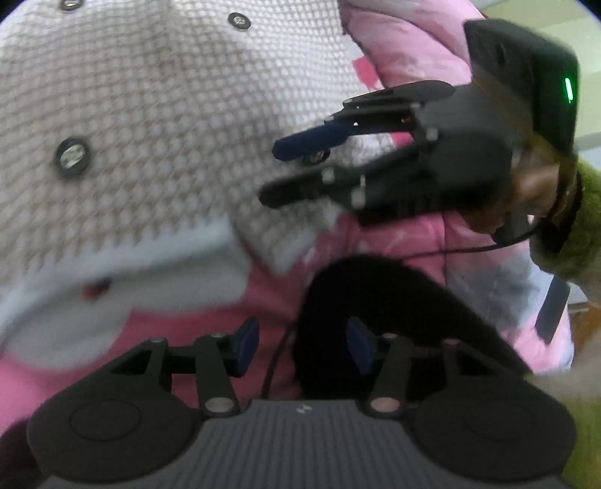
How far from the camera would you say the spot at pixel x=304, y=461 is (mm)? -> roughly 44 mm
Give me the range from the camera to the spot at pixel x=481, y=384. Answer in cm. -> roughly 6.1 cm
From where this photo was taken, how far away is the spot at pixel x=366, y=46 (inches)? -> roughly 14.6 in
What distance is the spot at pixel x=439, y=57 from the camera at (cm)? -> roughly 33.3 cm
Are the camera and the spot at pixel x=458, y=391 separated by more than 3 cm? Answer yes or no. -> yes
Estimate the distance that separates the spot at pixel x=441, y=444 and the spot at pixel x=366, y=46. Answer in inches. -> roughly 20.8 in
